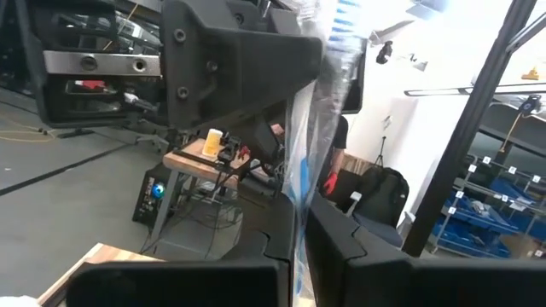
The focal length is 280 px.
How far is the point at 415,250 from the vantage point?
66.4cm

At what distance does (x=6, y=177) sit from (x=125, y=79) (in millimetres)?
3304

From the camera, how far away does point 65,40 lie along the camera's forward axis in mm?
124

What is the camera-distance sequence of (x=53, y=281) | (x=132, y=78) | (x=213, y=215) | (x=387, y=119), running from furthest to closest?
1. (x=387, y=119)
2. (x=213, y=215)
3. (x=53, y=281)
4. (x=132, y=78)

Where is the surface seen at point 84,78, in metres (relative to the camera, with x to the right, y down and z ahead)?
(-0.089, -0.036, 0.128)

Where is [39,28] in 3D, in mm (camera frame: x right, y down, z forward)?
(-100, -54, 117)

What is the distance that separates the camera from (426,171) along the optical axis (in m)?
4.168

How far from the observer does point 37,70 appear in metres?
0.117

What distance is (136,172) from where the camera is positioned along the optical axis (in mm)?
3588

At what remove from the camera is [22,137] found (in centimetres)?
334.1

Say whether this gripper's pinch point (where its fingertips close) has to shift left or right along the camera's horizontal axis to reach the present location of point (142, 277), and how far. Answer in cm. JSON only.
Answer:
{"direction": "left", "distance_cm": 2.7}

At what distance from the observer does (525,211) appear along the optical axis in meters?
4.574

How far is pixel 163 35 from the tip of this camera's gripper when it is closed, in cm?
9.5

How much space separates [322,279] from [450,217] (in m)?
5.439

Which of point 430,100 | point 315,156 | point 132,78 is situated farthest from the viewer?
point 430,100

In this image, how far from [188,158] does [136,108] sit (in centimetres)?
186.2

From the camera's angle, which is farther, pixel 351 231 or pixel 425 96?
pixel 425 96

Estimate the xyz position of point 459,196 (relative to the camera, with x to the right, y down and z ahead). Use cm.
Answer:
(307.3, 67.4, 455.6)

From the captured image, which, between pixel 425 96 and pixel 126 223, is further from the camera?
pixel 425 96

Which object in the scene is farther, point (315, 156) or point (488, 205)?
point (488, 205)

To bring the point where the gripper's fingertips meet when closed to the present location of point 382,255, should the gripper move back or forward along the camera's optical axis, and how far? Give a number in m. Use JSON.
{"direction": "back", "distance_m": 0.050}

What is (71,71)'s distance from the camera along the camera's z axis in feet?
0.406

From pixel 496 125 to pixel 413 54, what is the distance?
1.988 m

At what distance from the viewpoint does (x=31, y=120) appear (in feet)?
12.907

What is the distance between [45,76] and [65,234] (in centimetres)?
251.0

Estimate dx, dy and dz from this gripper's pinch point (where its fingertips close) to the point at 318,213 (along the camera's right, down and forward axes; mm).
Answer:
(3, -2, -26)

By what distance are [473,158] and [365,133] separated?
185.4 centimetres
